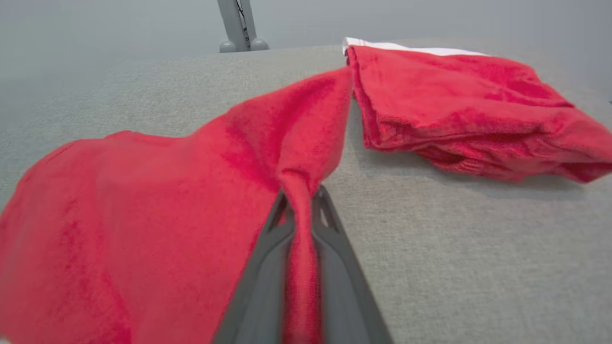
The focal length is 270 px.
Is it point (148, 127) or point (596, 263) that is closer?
point (596, 263)

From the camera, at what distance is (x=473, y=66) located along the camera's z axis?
0.230 metres

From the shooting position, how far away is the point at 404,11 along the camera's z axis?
54.9cm

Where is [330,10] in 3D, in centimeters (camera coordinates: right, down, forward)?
(5.0, -33.1, 55.2)

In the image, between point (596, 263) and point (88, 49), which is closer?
point (596, 263)

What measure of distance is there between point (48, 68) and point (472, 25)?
992 mm

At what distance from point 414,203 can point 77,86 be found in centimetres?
38.3

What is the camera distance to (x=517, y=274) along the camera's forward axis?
148 mm

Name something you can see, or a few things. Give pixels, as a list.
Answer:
- red cloth (300, 242)

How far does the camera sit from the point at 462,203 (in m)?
0.176

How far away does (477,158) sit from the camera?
0.534ft

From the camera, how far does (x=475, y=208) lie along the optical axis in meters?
0.173

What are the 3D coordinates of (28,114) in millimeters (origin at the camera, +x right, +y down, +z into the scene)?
(-294, -61, 274)

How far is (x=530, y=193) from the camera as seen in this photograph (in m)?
0.178

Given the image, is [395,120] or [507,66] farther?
[507,66]

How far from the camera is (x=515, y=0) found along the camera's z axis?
20.60 inches

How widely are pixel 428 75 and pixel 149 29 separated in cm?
61.4

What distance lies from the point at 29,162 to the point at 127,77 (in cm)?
13.8
